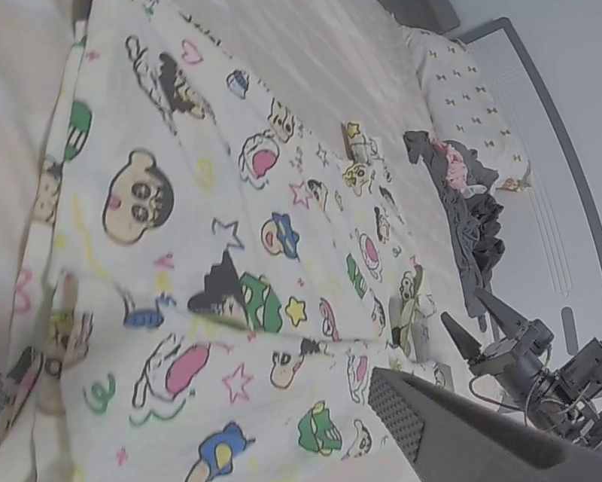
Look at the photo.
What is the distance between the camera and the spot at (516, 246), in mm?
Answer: 1385 mm
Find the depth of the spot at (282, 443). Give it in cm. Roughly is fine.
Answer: 25 cm
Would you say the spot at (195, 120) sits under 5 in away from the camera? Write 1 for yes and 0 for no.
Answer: 0
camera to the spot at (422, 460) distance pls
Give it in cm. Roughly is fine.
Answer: 9 cm
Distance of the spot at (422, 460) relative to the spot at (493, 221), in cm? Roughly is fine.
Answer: 119 cm
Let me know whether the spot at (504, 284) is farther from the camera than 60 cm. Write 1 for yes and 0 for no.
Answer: 1
